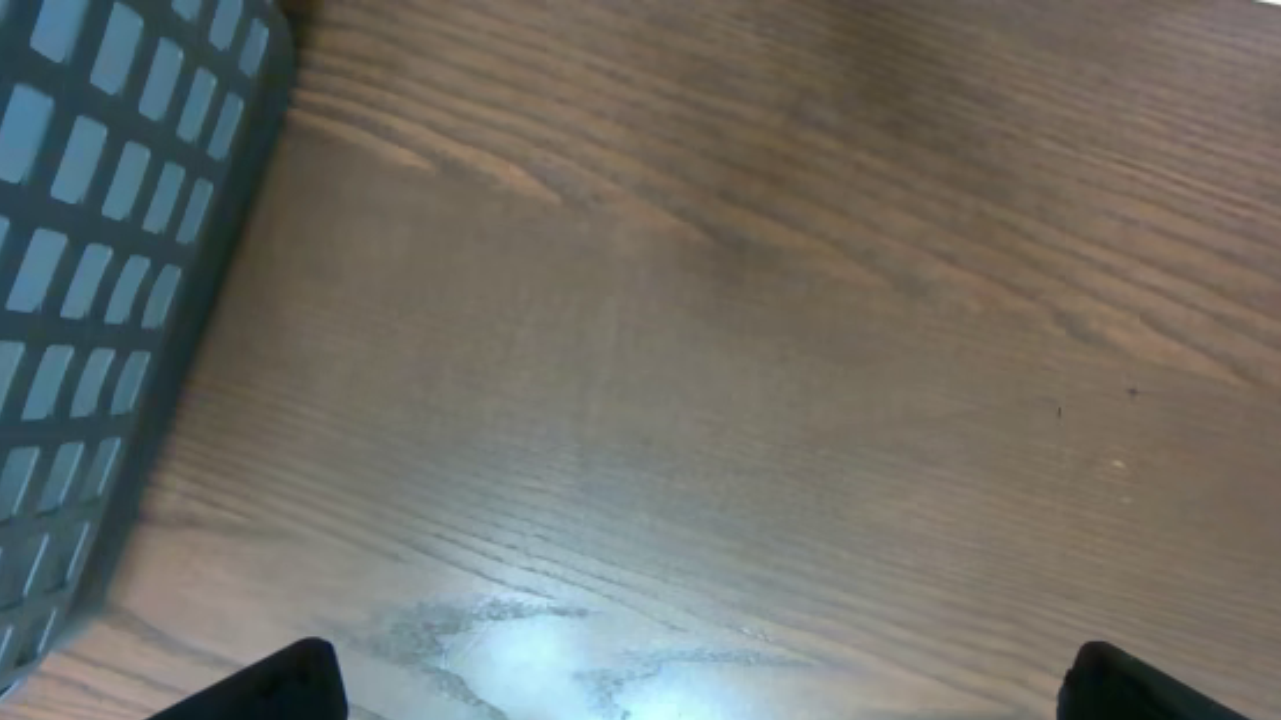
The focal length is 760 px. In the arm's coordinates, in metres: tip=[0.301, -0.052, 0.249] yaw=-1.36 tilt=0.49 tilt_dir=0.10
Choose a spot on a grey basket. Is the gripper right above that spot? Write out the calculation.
Grey basket: at (121, 96)
Spot straight below the gripper: (666, 503)
Offset right in the image ~ -0.177 m
Offset up in the image ~ 0.138 m
Image right, in the arm's axes = (cos(yaw), sin(yaw)) = (cos(-1.36), sin(-1.36)) = (0.209, -0.978)
Image up, in the arm's axes = (-sin(yaw), cos(yaw)) = (0.978, 0.209)
Move = offset right * image right + offset up * image up = -0.177 * (0.209, -0.978) + 0.138 * (0.978, 0.209) = (0.098, 0.202) m
Goal = tip + move = (0.301, -0.052) + (0.098, 0.202) = (0.399, 0.150) m
Length of the move = sqrt(0.098**2 + 0.202**2) = 0.225 m
Lined up (within 0.02 m)? 0.225 >= 0.02, so no
